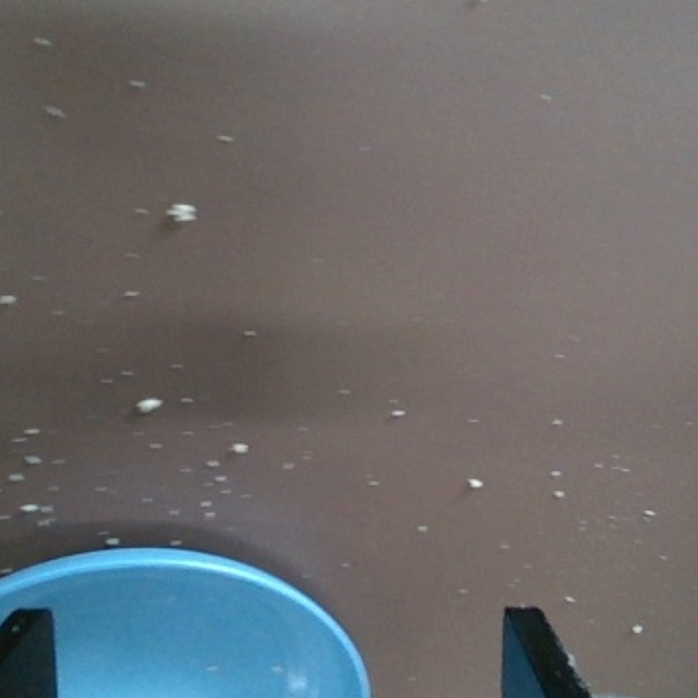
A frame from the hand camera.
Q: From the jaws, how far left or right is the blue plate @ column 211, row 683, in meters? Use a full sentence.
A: The arm's lateral step to align the jaws with the blue plate @ column 211, row 683 is 0.039 meters to the left.
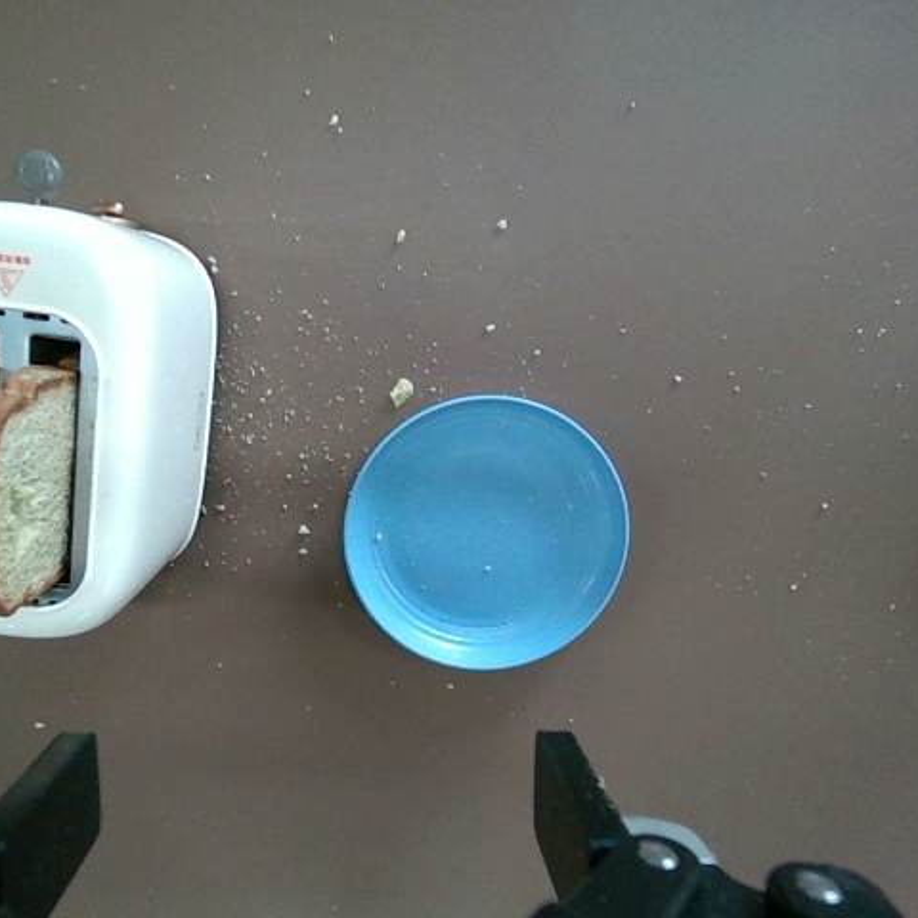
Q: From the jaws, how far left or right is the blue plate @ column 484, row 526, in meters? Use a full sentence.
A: The arm's lateral step to align the jaws with the blue plate @ column 484, row 526 is 0.095 meters to the right.
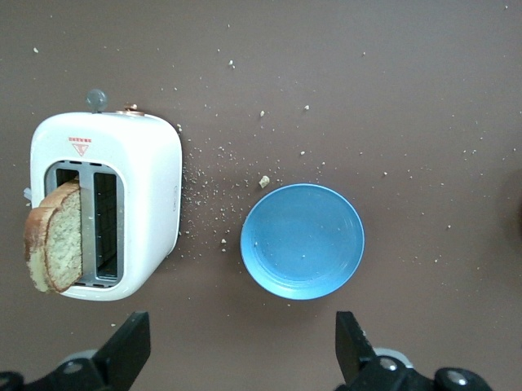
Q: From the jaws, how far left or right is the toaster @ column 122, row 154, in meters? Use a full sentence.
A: The arm's lateral step to align the jaws with the toaster @ column 122, row 154 is 0.140 meters to the left.
